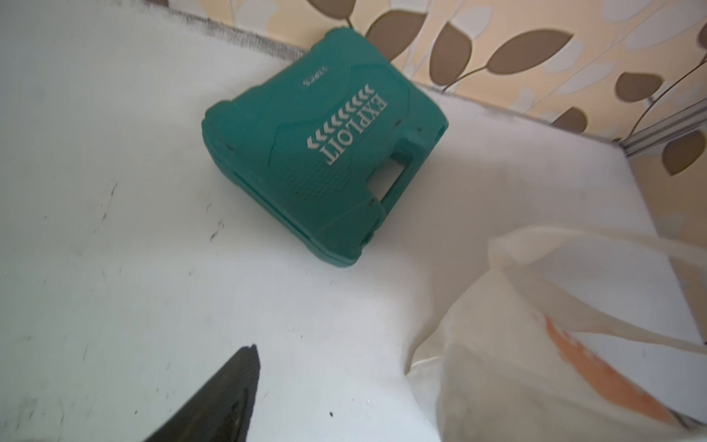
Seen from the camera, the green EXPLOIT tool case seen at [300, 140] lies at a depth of 9.7 inches.
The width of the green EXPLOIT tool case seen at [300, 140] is 7.2 inches.
